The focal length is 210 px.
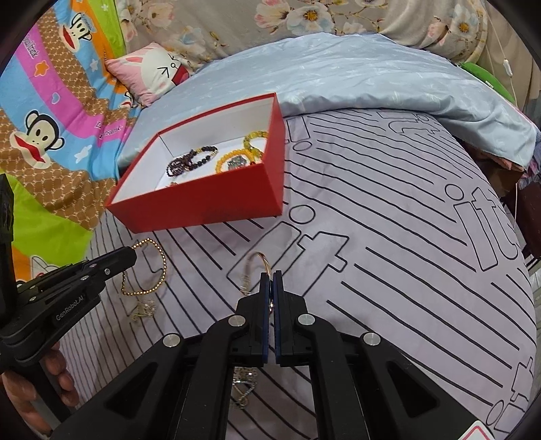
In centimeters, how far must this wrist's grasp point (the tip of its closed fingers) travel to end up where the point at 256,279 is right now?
5.0

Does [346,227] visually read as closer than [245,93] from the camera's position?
Yes

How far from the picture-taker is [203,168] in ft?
0.99

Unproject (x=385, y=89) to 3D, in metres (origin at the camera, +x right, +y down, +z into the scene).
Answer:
(0.203, -0.247, 0.273)

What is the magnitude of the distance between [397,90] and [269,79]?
0.944ft

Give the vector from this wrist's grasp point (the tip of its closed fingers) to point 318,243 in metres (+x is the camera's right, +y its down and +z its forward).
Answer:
(0.039, -0.023, 0.050)

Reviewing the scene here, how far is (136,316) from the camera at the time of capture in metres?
0.18

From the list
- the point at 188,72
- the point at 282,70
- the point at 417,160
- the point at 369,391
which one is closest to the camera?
the point at 369,391

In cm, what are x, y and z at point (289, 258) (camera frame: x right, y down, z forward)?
(1.5, 2.6, 17.9)

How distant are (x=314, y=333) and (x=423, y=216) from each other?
6.47 inches

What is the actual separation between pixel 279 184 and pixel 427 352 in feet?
0.67

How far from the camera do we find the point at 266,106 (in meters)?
0.28

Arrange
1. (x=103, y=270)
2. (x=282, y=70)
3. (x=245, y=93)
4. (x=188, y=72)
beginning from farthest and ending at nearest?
(x=188, y=72) → (x=282, y=70) → (x=245, y=93) → (x=103, y=270)

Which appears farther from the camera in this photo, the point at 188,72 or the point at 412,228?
the point at 188,72

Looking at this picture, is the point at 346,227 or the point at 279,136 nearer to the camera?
the point at 346,227

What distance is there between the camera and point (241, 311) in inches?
3.39

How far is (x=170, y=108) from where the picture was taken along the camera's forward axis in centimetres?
48.8

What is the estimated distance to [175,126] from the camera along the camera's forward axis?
0.31m

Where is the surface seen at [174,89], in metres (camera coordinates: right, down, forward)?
(-0.427, -0.609, 0.703)

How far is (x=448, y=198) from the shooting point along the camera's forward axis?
0.522ft

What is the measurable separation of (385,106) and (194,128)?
32.7 cm

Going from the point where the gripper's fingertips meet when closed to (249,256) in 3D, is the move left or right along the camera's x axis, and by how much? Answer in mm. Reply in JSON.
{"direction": "left", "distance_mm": 21}

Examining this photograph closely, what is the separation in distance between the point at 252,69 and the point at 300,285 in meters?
0.67

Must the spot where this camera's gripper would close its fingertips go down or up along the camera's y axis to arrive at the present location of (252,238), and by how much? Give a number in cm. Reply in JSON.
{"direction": "up", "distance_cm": 2.6}

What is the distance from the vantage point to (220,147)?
32.2 centimetres

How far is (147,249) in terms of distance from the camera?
236mm

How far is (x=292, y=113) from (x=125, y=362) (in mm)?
428
